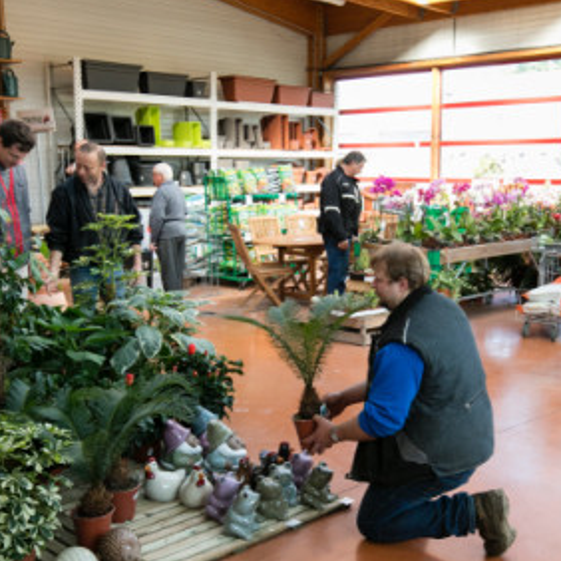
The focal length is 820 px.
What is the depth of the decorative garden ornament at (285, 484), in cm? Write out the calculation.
Endpoints: (278, 463), (292, 506)
Actual span ≈ 20.3 cm
Apparent span = √((292 - 278)² + (506 - 463)²) = 45 px
Distance = focal length × actual span / apparent span = 820 × 20.3 / 45 = 369.9 cm
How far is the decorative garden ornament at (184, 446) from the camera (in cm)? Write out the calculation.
Endpoints: (176, 420), (176, 468)
Actual span ≈ 22.6 cm
Apparent span = 468 - 420 = 48 px
Distance = focal length × actual span / apparent span = 820 × 22.6 / 48 = 386.1 cm
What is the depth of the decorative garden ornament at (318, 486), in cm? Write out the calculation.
Endpoints: (319, 462), (319, 510)
Actual span ≈ 21.9 cm
Apparent span = 510 - 462 = 48 px
Distance = focal length × actual span / apparent span = 820 × 21.9 / 48 = 374.1 cm
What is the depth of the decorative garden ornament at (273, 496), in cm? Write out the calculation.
Endpoints: (273, 477), (273, 520)
Actual span ≈ 18.4 cm
Apparent span = 520 - 477 = 43 px
Distance = focal length × actual span / apparent span = 820 × 18.4 / 43 = 350.9 cm
